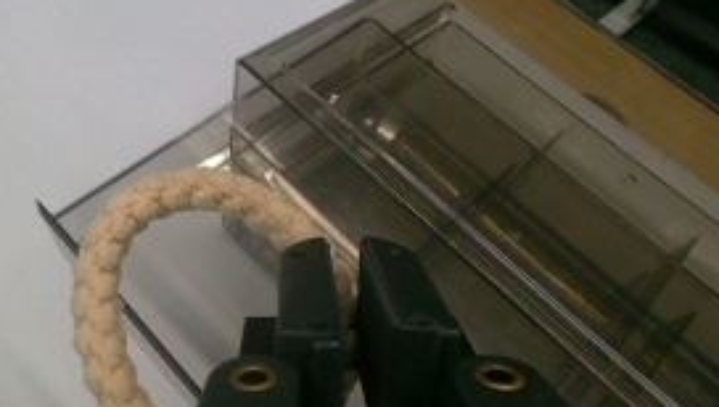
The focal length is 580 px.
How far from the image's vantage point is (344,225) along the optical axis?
19.7 centimetres

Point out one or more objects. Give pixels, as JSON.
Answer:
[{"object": "smoky plastic box", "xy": [559, 212]}, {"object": "rope ring", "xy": [112, 289]}]

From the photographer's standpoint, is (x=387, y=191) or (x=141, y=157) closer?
(x=387, y=191)

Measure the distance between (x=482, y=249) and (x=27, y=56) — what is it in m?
0.264

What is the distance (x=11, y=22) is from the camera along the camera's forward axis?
0.305 m

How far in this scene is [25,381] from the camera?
0.206 m

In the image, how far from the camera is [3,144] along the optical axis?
10.31 inches

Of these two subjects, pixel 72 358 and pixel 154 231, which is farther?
pixel 154 231

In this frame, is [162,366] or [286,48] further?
[162,366]

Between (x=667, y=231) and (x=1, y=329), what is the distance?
0.287 meters

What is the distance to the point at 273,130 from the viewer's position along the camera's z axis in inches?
7.69

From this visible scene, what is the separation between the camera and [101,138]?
277 mm

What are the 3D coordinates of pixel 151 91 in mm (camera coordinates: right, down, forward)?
(-111, -60, 302)

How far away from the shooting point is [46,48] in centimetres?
30.1

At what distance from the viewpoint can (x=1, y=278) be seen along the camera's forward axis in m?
0.226

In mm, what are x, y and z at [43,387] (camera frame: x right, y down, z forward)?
(-123, 71, 207)

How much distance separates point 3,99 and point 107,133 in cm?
5.6

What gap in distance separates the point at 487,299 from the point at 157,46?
244 mm
